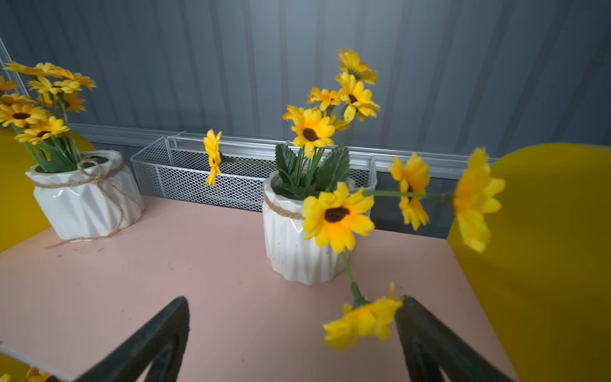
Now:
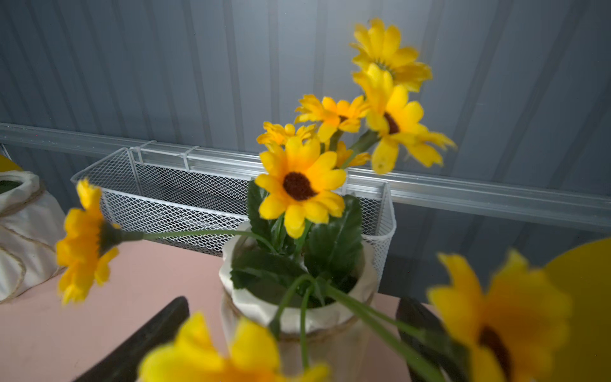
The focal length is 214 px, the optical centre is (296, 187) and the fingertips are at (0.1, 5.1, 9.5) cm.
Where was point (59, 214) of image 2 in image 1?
[133, 180]
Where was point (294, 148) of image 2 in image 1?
[308, 115]
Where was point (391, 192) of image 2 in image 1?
[375, 164]
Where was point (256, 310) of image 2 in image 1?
[288, 204]
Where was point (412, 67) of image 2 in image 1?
[368, 72]
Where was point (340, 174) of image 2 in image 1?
[332, 128]
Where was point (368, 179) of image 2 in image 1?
[361, 154]
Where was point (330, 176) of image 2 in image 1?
[326, 129]
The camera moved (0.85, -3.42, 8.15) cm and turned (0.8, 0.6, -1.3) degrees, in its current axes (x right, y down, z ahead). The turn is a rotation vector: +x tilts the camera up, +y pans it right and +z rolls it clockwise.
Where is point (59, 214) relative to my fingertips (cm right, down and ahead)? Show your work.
Match in image 1: (133, 180)
Lens distortion: small
Corrected for the turn = (133, 180) rotated by (-0.8, -0.6, 1.3) degrees = (130, 179)
Disparity in x = 130 − 59 = 71 px
Pixels from centre = 130 − 296 = -166 px
Depth = (focal length × move right − pixels from centre × move ahead) ÷ disparity = (214 × 0.85 − (-166) × 8.15) ÷ 71 = (181.9 − (-1352.9)) ÷ 71 = 1534.8 ÷ 71 = 21.6 cm
Right of the camera = (x − centre x) × depth ÷ focal length = (59 − 296) × 21.6 ÷ 214 = -23.9 cm
Down from the camera = (y − centre y) × depth ÷ focal length = (214 − 187) × 21.6 ÷ 214 = 2.7 cm
From the fingertips = (right, down, depth) − fingertips = (-23.9, 2.7, 21.6) − (0.1, 5.1, 9.5) = (-24.0, -2.4, 12.1) cm
Would closing now pinch that exact spot? no
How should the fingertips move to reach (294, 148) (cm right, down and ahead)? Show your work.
Match in image 1: (308, 115)
Lens distortion: small, but non-square pixels can throw off triangulation
Estimated depth ≈ 8.7 cm
Right of the camera = (x − centre x) × depth ÷ focal length = (294 − 296) × 8.7 ÷ 214 = -0.1 cm
Down from the camera = (y − centre y) × depth ÷ focal length = (148 − 187) × 8.7 ÷ 214 = -1.6 cm
From the fingertips = (right, down, depth) − fingertips = (-0.1, -1.6, 8.7) − (0.1, 5.1, 9.5) = (-0.2, -6.7, -0.8) cm
Would closing now pinch that exact spot? no
